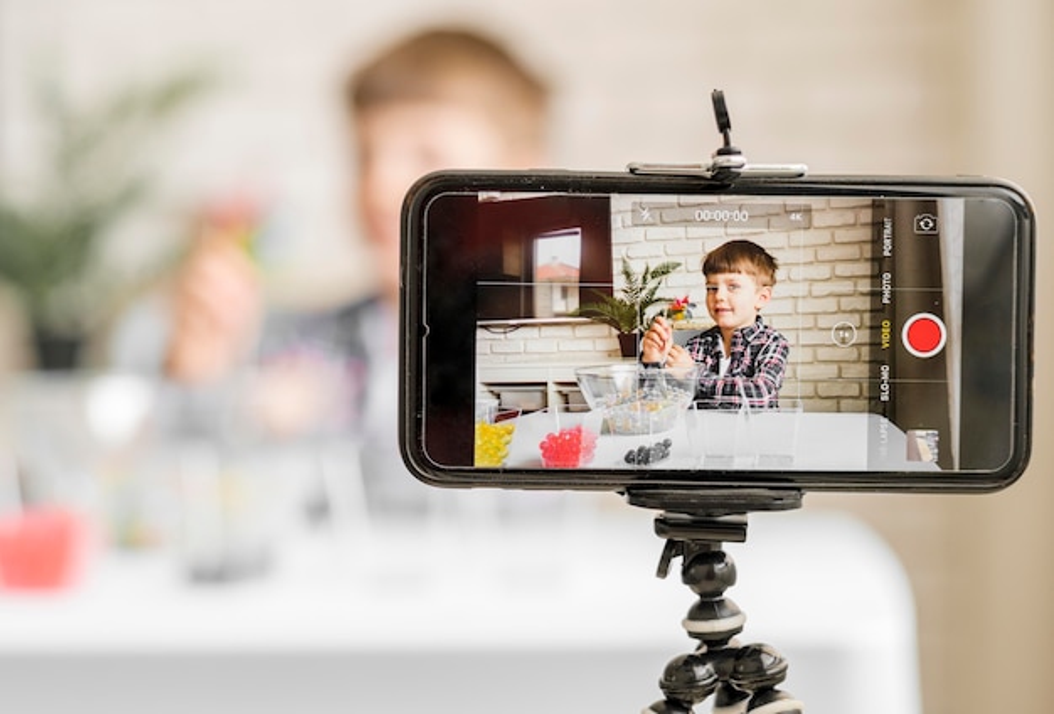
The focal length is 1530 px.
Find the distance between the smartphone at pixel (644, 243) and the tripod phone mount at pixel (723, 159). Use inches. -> 1.3 inches.
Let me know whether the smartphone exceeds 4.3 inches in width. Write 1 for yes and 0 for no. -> 0
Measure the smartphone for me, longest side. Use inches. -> 6.3 inches.
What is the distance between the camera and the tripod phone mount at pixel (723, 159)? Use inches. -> 14.6 inches.
